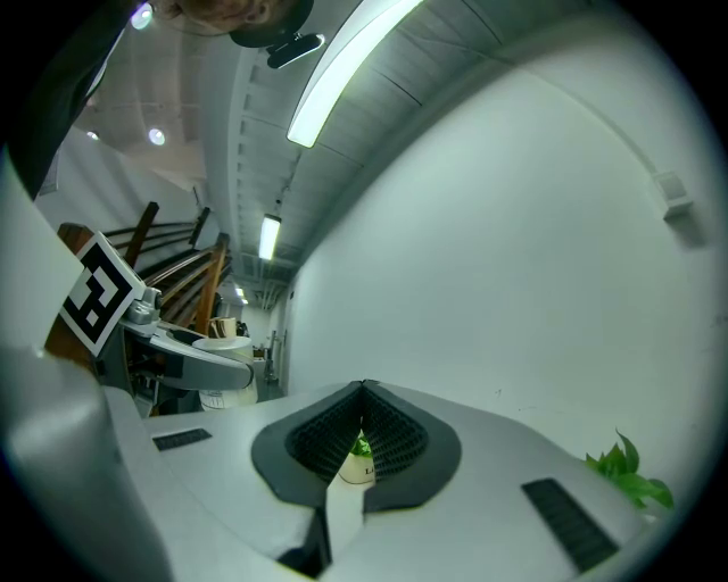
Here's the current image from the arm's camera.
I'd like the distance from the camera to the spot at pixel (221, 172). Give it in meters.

1.112 meters

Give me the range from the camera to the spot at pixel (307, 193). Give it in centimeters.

175.9 centimeters

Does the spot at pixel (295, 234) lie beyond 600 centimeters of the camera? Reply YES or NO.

NO

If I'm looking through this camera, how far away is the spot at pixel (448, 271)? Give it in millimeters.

539 millimeters

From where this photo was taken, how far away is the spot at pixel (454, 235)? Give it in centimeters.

54.0 centimeters

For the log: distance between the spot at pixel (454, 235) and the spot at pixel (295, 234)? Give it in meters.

2.595 meters

